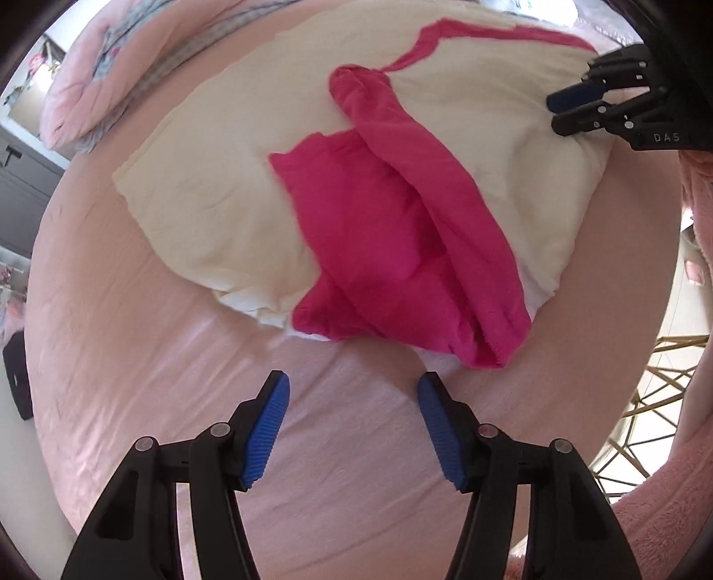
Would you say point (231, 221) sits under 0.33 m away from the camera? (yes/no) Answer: yes
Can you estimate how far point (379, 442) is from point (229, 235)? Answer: Around 0.141 m, point to point.
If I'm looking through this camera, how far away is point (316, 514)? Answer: Around 0.111 m.
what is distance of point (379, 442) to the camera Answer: Somewhere near 0.113 m.
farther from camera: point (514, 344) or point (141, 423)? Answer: Point (141, 423) is the farther one.
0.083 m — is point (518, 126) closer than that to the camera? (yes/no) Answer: no
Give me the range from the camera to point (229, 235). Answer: Estimated at 0.152 m.
